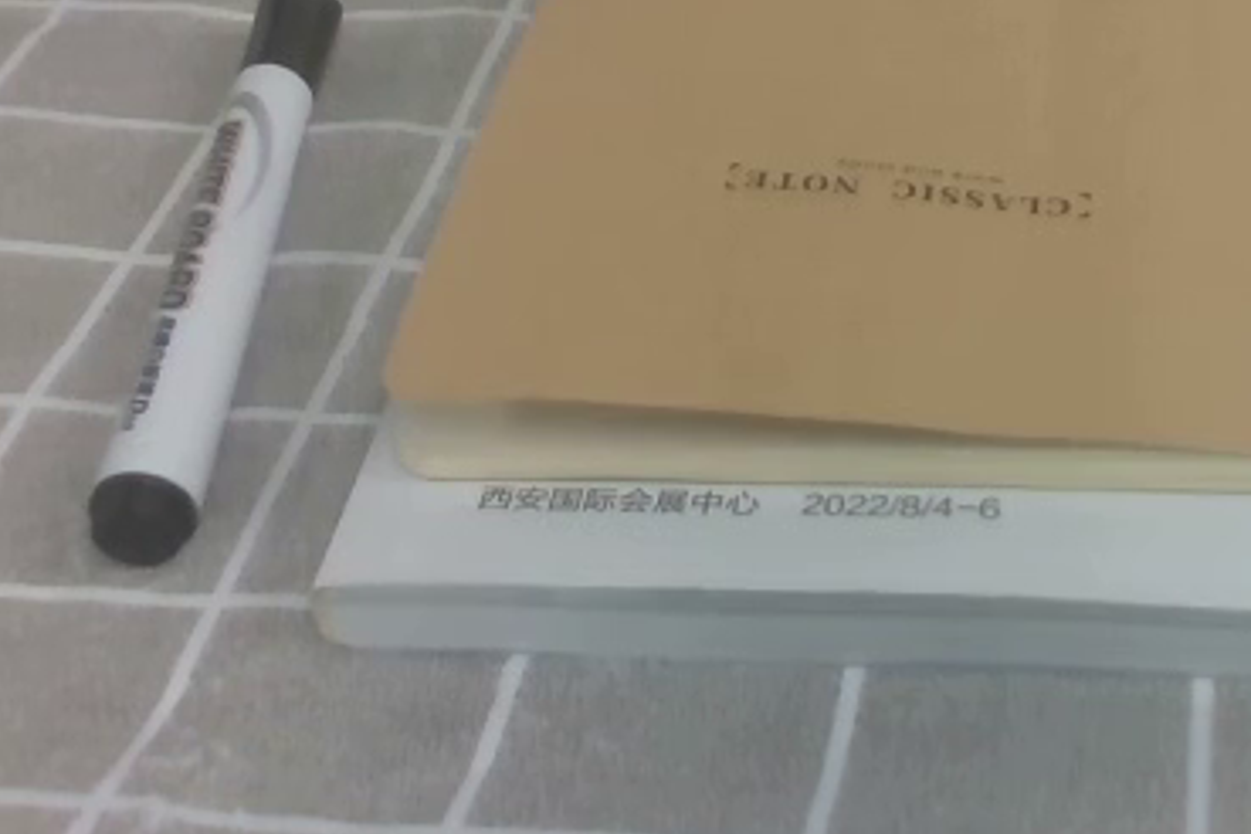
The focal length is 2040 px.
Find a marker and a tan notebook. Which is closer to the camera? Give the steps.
Marker: pixel (144, 510), depth ≈ 30.9 cm
Tan notebook: pixel (920, 113), depth ≈ 34.2 cm
Depths: 30.9 < 34.2
Closer to the camera: marker
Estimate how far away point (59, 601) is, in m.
0.308
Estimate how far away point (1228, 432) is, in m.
0.290
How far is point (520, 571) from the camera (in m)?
0.290
